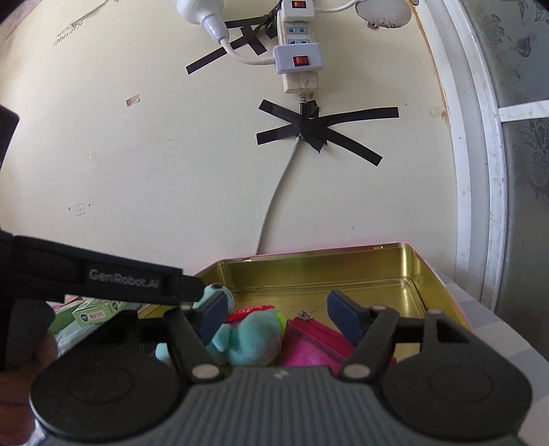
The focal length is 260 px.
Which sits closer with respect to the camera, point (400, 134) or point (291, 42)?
point (291, 42)

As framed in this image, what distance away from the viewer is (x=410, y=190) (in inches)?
15.13

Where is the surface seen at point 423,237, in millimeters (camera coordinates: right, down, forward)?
(252, 0, 403)

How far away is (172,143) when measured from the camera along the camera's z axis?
389mm

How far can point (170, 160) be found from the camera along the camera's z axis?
397 millimetres

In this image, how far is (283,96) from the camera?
360mm

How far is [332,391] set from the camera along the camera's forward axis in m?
0.049

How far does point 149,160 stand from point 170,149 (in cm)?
4.6

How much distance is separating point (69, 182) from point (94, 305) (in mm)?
326

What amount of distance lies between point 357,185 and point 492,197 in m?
0.246

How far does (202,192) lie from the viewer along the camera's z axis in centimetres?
40.8

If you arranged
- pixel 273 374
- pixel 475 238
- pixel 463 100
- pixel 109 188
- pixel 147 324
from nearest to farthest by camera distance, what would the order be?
1. pixel 273 374
2. pixel 147 324
3. pixel 463 100
4. pixel 475 238
5. pixel 109 188

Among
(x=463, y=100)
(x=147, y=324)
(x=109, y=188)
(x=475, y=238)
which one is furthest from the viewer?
(x=109, y=188)

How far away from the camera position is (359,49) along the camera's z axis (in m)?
0.330

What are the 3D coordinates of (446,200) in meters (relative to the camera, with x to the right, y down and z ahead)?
(0.295, -0.066, 0.383)

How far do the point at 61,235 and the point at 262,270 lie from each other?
512 millimetres

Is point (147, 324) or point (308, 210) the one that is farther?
point (308, 210)

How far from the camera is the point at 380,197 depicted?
0.392m

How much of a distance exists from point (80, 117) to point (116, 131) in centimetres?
13.0

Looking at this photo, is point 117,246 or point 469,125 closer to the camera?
point 469,125

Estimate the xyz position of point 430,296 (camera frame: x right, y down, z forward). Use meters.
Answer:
(0.162, 0.064, 0.237)

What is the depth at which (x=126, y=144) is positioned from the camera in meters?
0.392
